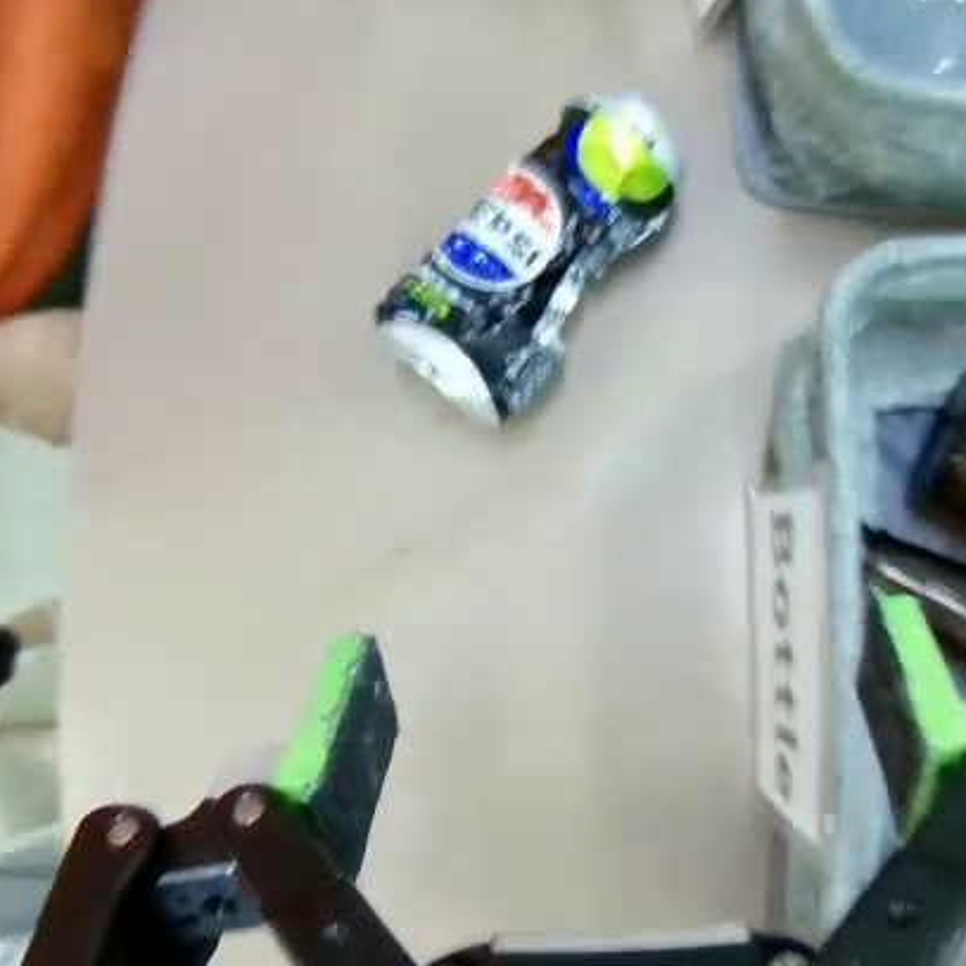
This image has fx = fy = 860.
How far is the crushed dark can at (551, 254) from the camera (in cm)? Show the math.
Actual span ≈ 12.6 cm
Opposite edges: (429, 381), (666, 135)
Span in the image = sqrt((666 - 429)^2 + (381 - 135)^2) = 342 px
Depth = focal length * actual span / span in the image = 860 * 12.6 / 342 = 31.7 cm
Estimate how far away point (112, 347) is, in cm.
39.1
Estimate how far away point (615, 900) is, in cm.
29.7
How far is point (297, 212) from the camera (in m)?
0.382
